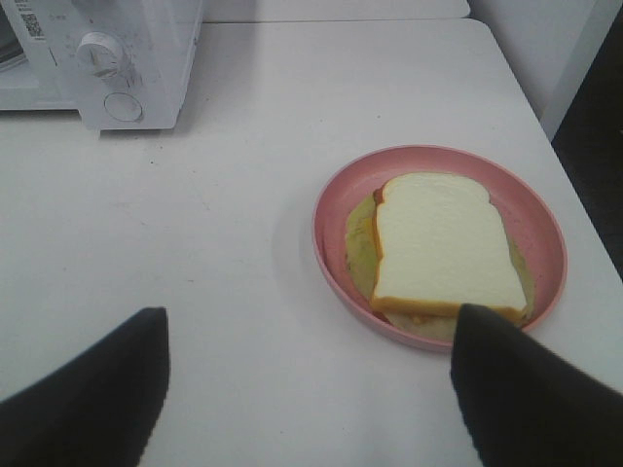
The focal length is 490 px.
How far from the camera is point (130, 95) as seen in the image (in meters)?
0.48

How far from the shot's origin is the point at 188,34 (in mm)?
571

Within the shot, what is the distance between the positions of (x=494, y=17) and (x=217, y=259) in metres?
0.53

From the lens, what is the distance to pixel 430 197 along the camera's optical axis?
1.319 ft

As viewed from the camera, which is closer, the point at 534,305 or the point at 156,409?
the point at 156,409

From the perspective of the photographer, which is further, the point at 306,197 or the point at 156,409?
the point at 306,197

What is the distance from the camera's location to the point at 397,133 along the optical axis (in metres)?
0.53

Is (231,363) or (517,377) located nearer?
(517,377)

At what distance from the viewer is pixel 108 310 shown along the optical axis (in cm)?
39.3

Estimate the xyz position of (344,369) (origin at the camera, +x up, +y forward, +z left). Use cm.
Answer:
(-11.3, 35.8, -2.4)

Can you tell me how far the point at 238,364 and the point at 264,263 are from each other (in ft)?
0.30

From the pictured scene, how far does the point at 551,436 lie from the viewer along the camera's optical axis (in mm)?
79

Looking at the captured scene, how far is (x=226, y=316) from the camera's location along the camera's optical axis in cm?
38.7

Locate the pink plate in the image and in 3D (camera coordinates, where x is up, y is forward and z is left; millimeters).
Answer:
[336, 204], at (9, 443, -23)

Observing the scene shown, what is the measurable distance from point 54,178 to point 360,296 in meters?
0.33

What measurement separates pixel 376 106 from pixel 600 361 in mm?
338

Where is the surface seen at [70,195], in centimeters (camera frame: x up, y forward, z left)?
(1.9, 47.4, 23.3)

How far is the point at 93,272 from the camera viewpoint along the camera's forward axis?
416mm
